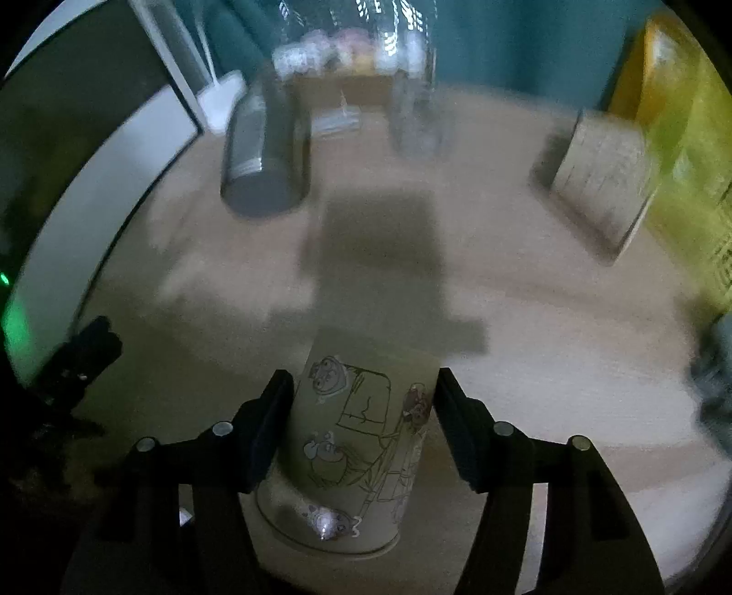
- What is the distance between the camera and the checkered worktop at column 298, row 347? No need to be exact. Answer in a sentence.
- No checkered worktop in view, so I can't say.
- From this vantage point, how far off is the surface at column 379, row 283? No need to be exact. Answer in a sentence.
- Its depth is about 20 cm.
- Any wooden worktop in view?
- Yes
